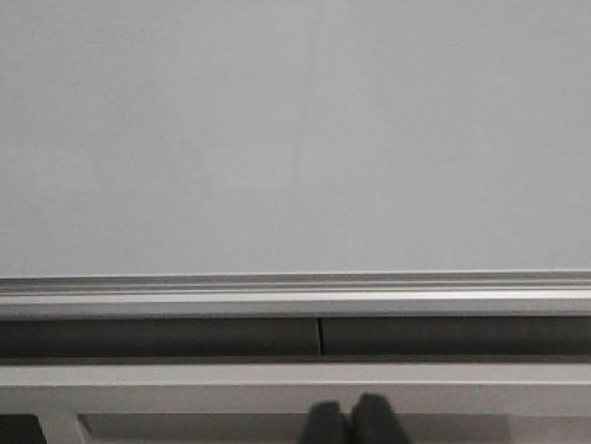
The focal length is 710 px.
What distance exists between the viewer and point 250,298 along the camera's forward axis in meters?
0.300

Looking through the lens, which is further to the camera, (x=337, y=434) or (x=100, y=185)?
(x=100, y=185)

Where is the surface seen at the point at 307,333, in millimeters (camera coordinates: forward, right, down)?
(320, 6, 50)

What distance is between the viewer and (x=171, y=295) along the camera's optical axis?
310 mm

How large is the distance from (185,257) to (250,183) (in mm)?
46

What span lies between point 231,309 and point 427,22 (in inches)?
5.51

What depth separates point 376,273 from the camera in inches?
11.56

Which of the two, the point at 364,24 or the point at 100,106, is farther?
the point at 100,106

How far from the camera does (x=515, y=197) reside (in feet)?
0.893

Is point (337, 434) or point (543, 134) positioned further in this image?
point (543, 134)

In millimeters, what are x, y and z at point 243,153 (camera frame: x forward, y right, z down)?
(279, -20, -26)

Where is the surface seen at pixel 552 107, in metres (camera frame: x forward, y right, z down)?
(0.255, 0.093, -0.041)

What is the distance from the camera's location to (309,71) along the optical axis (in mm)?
261

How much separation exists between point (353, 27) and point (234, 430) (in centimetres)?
20.3

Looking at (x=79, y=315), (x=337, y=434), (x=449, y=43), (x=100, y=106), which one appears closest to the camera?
(x=337, y=434)

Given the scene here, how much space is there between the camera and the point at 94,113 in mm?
280

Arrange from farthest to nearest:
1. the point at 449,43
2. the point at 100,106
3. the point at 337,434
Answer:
the point at 100,106 > the point at 449,43 > the point at 337,434

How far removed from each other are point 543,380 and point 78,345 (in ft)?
0.702

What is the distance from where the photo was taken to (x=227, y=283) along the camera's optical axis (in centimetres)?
30.5

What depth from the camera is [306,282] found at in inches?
11.76

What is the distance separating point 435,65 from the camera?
254 mm

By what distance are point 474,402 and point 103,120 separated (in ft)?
0.635

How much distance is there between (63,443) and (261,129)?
0.645ft
